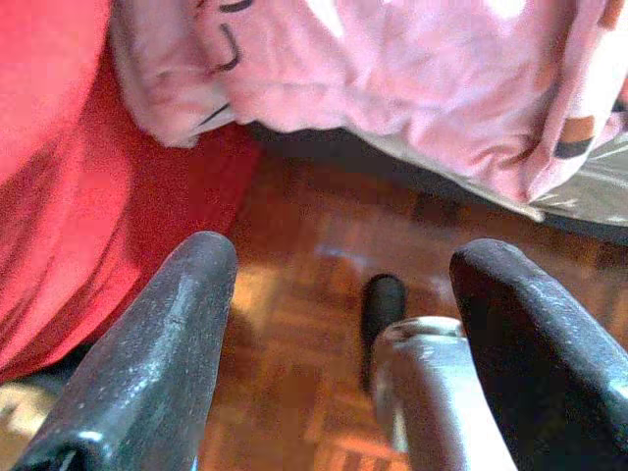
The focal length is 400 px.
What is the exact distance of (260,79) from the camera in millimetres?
268

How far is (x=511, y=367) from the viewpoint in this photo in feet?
0.237

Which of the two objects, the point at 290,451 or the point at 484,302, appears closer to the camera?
the point at 484,302

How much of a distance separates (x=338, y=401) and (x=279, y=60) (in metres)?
0.561

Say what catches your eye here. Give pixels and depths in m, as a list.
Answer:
- brown parquet floor (305, 236): 0.669 m

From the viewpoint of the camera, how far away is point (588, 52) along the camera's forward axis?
18.3 cm

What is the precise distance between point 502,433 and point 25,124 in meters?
0.234

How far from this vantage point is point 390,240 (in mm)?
659

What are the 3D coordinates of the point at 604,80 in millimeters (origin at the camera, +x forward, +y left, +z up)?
(192, -142, 76)

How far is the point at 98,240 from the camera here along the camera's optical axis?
330 millimetres

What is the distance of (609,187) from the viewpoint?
314mm

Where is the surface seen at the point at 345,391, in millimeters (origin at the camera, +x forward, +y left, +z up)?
(653, -48, -258)

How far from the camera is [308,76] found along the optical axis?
261 millimetres

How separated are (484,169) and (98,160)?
290 millimetres

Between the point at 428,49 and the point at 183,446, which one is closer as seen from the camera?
the point at 183,446

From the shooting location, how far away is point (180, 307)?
66mm

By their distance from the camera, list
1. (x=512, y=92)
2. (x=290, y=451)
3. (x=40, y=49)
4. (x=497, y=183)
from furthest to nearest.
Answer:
(x=290, y=451)
(x=497, y=183)
(x=512, y=92)
(x=40, y=49)

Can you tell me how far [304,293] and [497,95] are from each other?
489 mm
